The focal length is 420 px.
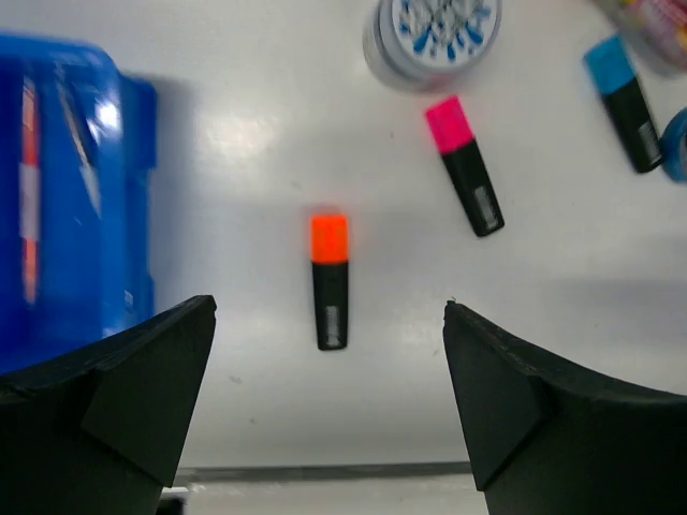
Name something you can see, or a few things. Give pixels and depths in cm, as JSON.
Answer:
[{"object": "table", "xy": [246, 140], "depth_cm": 29.2}, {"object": "orange highlighter", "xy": [329, 282], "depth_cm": 31.0}, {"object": "pink highlighter", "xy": [464, 163], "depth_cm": 30.1}, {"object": "tray", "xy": [64, 193], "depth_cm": 28.1}]

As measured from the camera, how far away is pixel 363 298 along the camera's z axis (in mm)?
333

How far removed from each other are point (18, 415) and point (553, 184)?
1.154ft

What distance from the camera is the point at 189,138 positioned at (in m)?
0.287

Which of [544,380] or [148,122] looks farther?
[148,122]

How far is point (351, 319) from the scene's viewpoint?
0.336 meters

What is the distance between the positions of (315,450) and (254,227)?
0.199 m

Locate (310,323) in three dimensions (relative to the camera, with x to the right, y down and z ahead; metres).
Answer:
(-0.026, 0.049, 0.332)

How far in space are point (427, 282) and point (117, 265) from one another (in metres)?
0.220

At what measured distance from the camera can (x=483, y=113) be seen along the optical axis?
1.010 feet

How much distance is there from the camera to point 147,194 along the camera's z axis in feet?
0.944

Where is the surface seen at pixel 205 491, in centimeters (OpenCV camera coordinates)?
(-11.6, 19.4, 35.2)

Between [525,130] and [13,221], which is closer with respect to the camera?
[13,221]

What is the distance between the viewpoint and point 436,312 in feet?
1.128

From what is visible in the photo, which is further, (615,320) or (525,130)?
(615,320)

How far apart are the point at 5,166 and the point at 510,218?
349 mm

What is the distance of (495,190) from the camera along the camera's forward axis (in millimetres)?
324

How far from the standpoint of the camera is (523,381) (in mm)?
82
